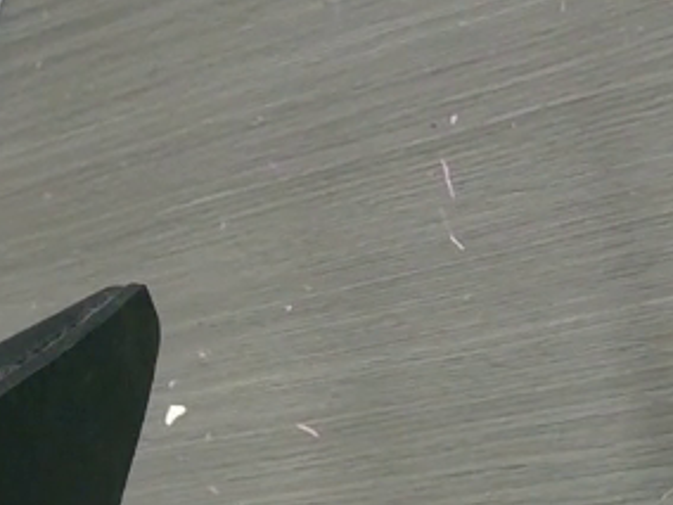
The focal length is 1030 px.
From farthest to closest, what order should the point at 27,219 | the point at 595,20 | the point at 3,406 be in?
the point at 27,219, the point at 595,20, the point at 3,406

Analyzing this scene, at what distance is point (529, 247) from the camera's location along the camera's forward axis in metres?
0.388

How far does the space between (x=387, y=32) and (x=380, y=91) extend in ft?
0.088

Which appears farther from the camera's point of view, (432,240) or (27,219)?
(27,219)

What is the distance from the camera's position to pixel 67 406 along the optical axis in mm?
126

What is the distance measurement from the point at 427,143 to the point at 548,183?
5.6 cm

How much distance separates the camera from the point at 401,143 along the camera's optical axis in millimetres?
423

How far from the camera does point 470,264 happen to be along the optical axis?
1.305 feet

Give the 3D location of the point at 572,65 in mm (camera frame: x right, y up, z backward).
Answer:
(94, 74, -393)

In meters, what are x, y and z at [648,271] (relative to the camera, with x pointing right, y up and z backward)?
(0.114, -0.007, -0.364)

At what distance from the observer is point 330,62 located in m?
0.447

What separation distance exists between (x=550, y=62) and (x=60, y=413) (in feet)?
1.023

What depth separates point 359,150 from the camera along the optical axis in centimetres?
43.1

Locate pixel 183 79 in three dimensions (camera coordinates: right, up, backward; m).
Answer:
(-0.069, 0.081, -0.484)

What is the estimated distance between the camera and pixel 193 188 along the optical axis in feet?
1.538

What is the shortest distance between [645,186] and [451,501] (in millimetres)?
138

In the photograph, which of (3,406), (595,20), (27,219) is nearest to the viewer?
(3,406)

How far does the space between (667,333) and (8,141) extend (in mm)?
338

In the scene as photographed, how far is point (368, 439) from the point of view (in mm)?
405

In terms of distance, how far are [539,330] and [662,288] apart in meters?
0.049

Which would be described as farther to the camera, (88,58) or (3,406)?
(88,58)

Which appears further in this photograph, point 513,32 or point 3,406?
point 513,32

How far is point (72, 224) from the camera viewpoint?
498 millimetres
